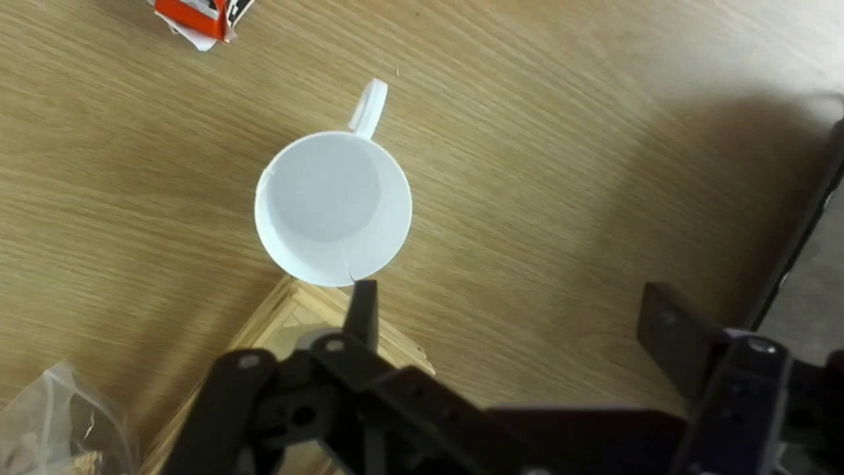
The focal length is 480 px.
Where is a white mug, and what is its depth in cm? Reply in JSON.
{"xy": [344, 221], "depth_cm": 24.0}
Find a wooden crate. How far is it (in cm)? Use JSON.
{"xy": [303, 307], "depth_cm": 24.5}
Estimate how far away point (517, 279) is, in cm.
34.1
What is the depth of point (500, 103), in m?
0.308
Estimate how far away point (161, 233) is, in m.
0.283
